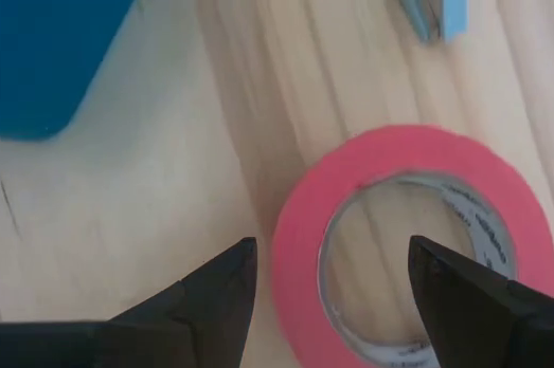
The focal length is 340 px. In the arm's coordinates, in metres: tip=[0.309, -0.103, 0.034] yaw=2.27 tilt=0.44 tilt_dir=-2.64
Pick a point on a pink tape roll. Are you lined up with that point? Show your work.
Pink tape roll: pixel (394, 151)
Going straight down, the gripper lands at: (326, 245)
Offset right in the picture ≈ 0.028 m
Offset up in the picture ≈ 0.036 m
Picture right, in the arm's axes = (cos(yaw), sin(yaw)) = (cos(2.27), sin(2.27)) = (-0.644, 0.765)
Picture up, in the arm's axes = (-sin(yaw), cos(yaw)) = (-0.765, -0.644)
Move = offset right × picture right + offset up × picture up = 0.028 × (-0.644, 0.765) + 0.036 × (-0.765, -0.644) = (-0.046, -0.002) m
Target = tip + move = (0.309, -0.103) + (-0.046, -0.002) = (0.263, -0.105) m
Length of the move = √((-0.046)² + (-0.002)²) = 0.046 m
Lined up (within 0.02 m)? 0.046 ≥ 0.02, so no
